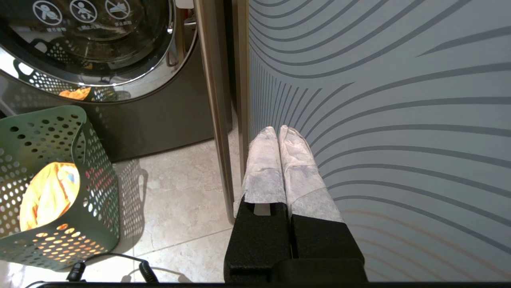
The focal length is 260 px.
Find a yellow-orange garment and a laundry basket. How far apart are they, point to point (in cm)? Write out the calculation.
Yellow-orange garment: pixel (54, 187), depth ~ 73.6 cm
Laundry basket: pixel (48, 135), depth ~ 76.7 cm
Gap in the image plane ~ 15.4 cm
Depth gap = 76.7 - 73.6 = 3.1 cm
Distance = sqrt(gap in the image plane**2 + depth gap**2) = sqrt(15.4**2 + 3.1**2) = 15.7 cm
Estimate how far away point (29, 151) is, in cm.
76.5
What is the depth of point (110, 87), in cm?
71.3
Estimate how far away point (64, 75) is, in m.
0.665
